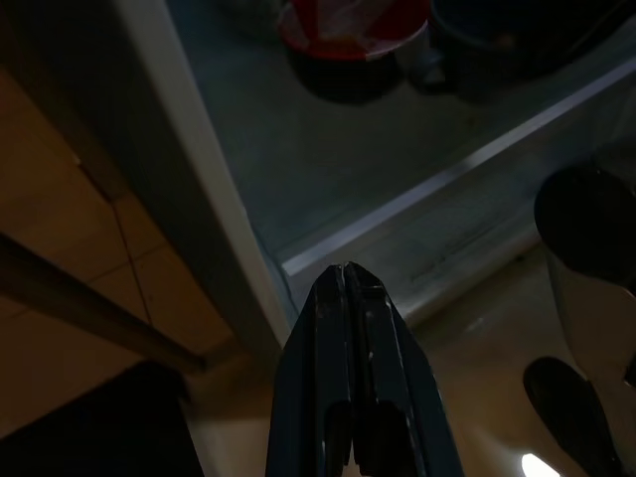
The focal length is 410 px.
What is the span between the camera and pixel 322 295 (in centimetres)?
9.1

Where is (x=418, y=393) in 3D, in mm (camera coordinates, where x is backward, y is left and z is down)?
(-68, -17, 26)

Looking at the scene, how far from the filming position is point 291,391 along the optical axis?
0.231 ft

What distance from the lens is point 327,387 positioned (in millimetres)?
71

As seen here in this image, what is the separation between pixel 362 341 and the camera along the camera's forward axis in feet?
0.25

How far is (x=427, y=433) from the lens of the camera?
0.212 ft

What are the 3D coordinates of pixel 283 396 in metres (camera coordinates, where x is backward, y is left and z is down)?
(-0.070, 0.007, 0.028)

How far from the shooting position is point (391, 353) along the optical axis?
0.237 feet

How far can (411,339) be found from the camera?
0.08 metres

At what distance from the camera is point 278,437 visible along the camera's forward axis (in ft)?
0.21

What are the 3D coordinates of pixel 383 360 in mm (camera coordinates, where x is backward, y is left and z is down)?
(-71, -11, 22)

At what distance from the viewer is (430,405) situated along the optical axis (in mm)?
67
